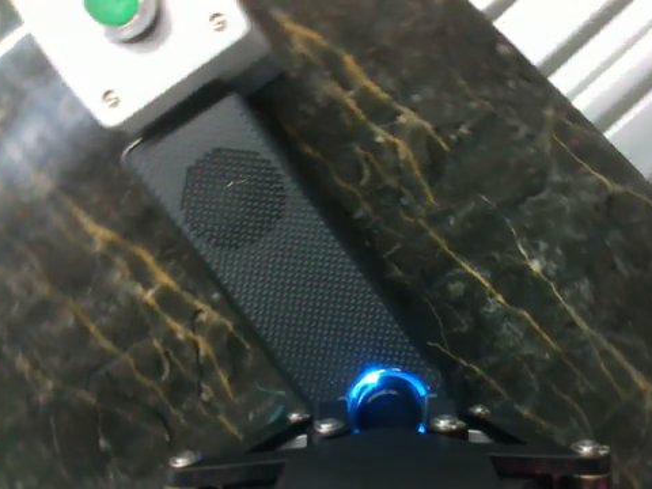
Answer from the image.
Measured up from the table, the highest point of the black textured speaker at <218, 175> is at 5.8 centimeters.
